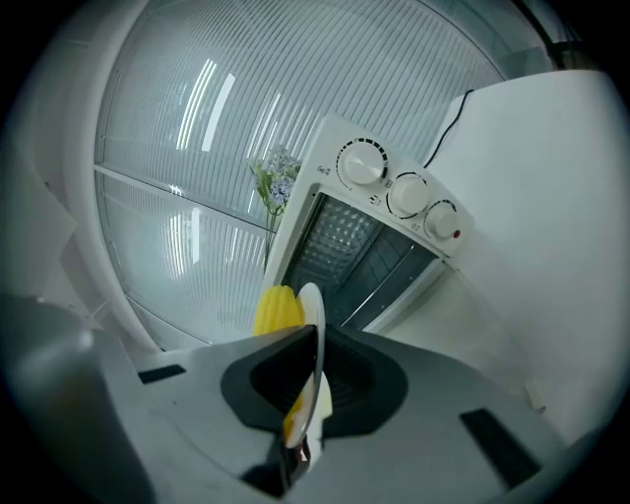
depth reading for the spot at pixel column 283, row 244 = 18.7 centimeters
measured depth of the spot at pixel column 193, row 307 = 70.4 centimeters
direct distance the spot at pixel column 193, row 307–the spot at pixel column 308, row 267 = 77.8 centimeters
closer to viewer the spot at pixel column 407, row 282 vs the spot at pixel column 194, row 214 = the spot at pixel column 407, row 282
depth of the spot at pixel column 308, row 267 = 52.5 centimeters
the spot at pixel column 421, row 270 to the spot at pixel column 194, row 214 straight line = 68.4 centimeters
